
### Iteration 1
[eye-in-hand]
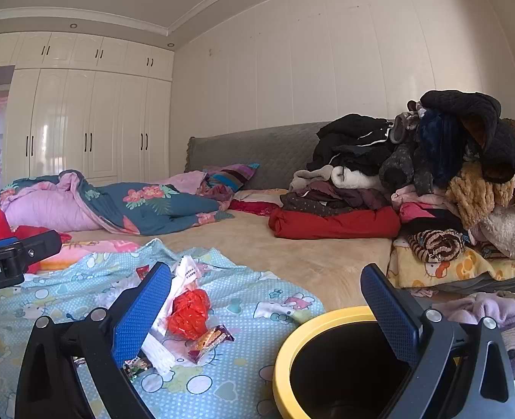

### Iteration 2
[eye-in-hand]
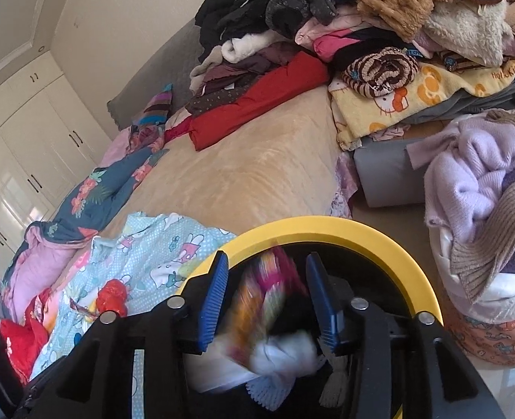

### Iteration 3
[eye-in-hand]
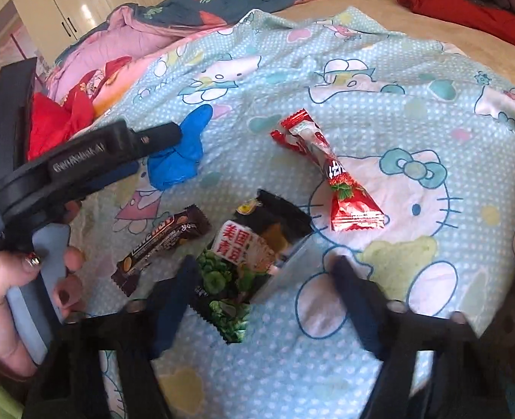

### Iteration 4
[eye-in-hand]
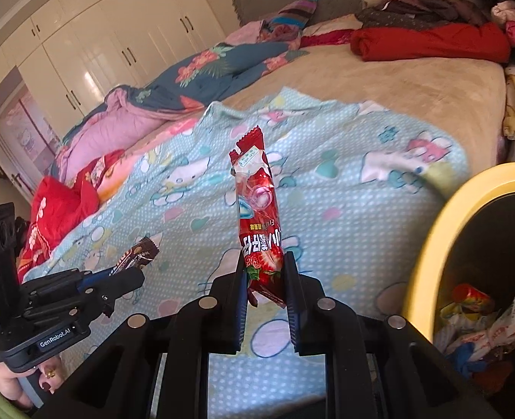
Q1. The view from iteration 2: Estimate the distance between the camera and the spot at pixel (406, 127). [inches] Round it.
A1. 22

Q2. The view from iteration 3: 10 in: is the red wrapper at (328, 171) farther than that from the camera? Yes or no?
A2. no

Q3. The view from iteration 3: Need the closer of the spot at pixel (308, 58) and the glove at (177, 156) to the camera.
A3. glove at (177, 156)

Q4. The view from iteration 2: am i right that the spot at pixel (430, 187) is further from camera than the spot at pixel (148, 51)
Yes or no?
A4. no

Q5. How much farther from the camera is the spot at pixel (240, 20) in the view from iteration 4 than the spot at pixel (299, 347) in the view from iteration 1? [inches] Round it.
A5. 55

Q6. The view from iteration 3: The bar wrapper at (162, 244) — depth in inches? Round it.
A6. 6

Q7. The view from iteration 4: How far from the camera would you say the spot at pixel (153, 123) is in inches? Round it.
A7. 39

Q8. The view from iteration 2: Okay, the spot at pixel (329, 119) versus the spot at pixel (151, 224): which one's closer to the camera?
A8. spot at pixel (151, 224)

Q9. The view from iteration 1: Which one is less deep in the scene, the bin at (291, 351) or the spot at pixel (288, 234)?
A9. bin at (291, 351)

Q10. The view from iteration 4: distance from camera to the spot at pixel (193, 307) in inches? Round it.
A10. 3

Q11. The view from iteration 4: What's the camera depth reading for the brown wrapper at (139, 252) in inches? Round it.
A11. 7

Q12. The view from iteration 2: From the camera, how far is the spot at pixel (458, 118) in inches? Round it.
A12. 15

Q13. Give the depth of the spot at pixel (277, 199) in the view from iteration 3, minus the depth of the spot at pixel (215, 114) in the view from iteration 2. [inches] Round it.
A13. -23

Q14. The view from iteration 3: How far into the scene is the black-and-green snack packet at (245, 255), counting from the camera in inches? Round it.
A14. 4

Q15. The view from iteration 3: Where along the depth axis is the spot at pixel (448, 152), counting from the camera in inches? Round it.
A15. 5

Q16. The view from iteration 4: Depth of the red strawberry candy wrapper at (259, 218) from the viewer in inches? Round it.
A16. 5

